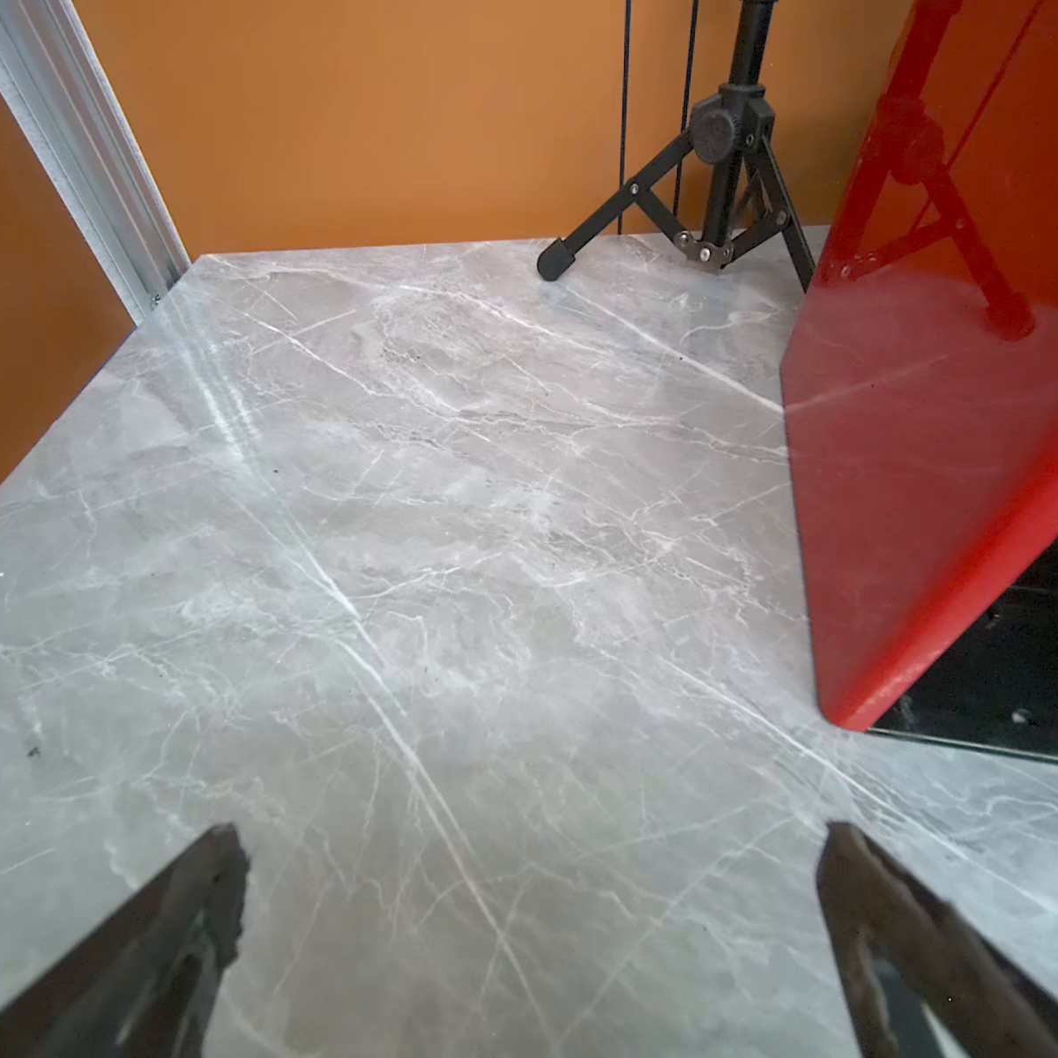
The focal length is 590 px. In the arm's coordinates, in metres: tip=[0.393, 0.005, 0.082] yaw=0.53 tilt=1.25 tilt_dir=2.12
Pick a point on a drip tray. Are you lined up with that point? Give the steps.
Drip tray: at (1050, 685)
Where the gripper would land, going straight down: (552, 955)
Error right in the picture ≈ 0.151 m
Error up in the picture ≈ 0.060 m
Picture right, in the arm's axes = (cos(yaw), sin(yaw)) = (cos(0.53), sin(0.53)) = (0.863, 0.506)
Picture up, in the arm's axes = (-sin(yaw), cos(yaw)) = (-0.506, 0.863)
Move = error right × picture right + error up × picture up = 0.151 × (0.863, 0.506) + 0.060 × (-0.506, 0.863) = (0.100, 0.128) m
Goal = tip + move = (0.393, 0.005) + (0.100, 0.128) = (0.493, 0.133) m
Length of the move = √(0.100² + 0.128²) = 0.162 m
Lined up (within 0.02 m)? 0.162 ≥ 0.02, so no
